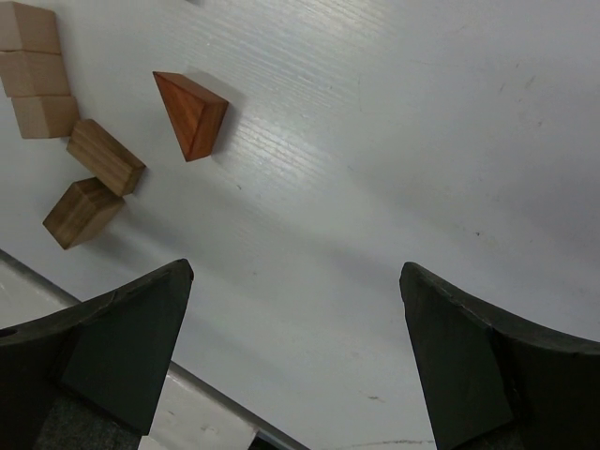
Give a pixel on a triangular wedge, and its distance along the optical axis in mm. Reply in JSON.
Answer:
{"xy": [192, 114], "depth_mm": 230}

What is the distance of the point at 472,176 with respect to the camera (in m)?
0.218

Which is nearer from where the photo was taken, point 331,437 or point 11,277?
point 331,437

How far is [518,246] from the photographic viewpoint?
222mm

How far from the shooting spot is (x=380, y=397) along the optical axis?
0.290 metres

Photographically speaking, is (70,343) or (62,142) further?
(62,142)

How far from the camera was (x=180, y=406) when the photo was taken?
0.362 m

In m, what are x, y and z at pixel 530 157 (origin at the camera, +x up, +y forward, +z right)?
(0.037, 0.205, 0.125)

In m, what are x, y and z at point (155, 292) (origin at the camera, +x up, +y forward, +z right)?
(-0.022, 0.117, -0.048)

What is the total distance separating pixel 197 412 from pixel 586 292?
33.9cm

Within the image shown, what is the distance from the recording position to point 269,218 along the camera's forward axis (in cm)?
27.0

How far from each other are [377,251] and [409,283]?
0.116m

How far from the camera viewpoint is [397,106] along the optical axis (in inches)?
8.61

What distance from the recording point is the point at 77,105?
11.44 inches

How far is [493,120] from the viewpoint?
0.205 metres

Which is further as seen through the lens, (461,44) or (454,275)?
(454,275)

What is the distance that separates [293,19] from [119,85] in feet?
0.471

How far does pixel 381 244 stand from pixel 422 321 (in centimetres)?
13.0
